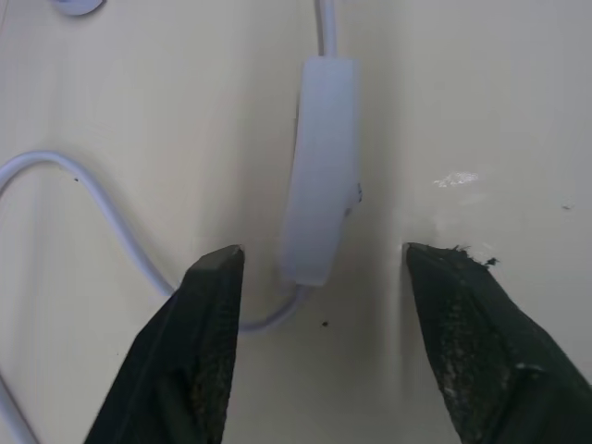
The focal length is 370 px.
**In terms of depth, which comes first from the camera: pixel [44, 18] or pixel [306, 282]?**
Pixel [306, 282], it seems.

**In terms of depth, which comes first from the camera: pixel [226, 291] or pixel [15, 277]?**
Pixel [226, 291], it seems.

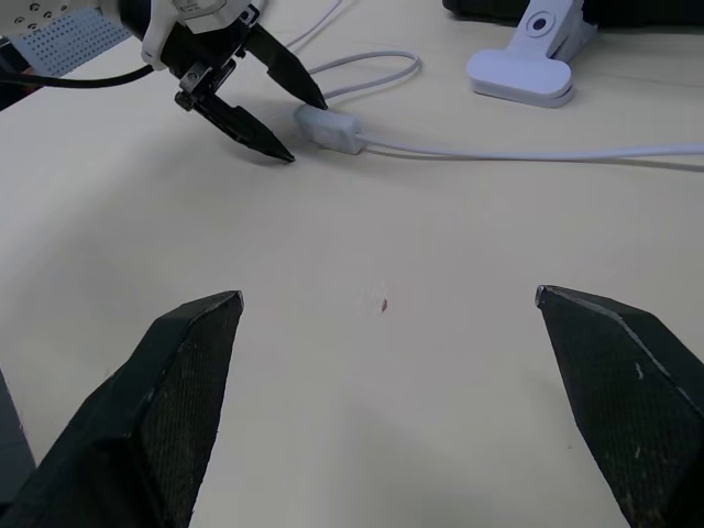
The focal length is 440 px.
**In terms of depth, which comes first from the camera: pixel [606, 471] or pixel [543, 176]?**
Pixel [606, 471], it seems.

**In terms of depth, which comes first from the camera: pixel [604, 161] or pixel [612, 384]?**
Pixel [612, 384], it seems.

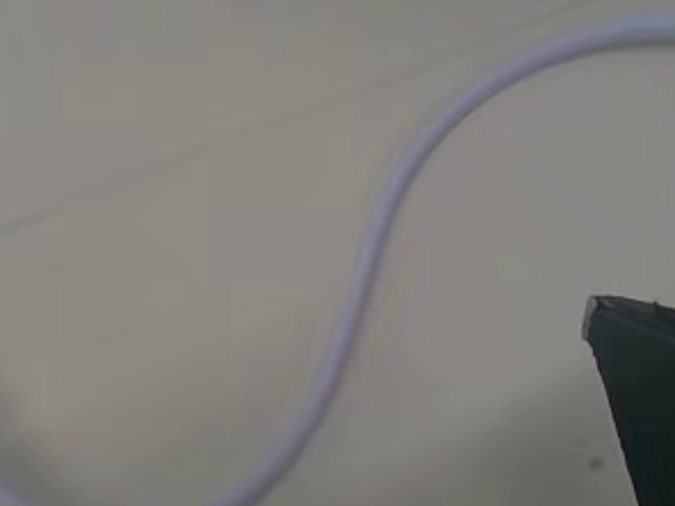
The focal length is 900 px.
**In terms of depth, which comes first from the camera: pixel [641, 352] or pixel [340, 156]?**
Pixel [641, 352], it seems.

**In terms of depth, which comes first from the camera: pixel [17, 404] or pixel [37, 185]?**
Pixel [17, 404], it seems.

